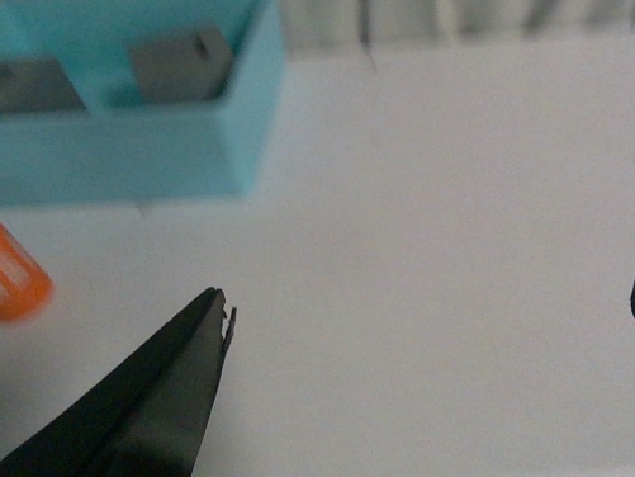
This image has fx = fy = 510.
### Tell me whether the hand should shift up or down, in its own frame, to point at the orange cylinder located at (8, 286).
down

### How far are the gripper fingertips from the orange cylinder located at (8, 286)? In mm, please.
362

